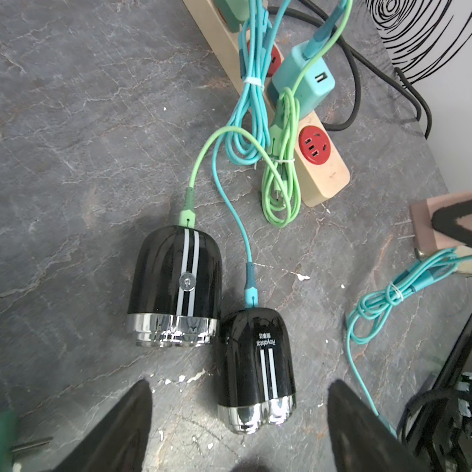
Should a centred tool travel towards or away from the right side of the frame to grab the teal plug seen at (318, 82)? towards
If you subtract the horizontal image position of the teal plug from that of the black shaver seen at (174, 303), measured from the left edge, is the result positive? no
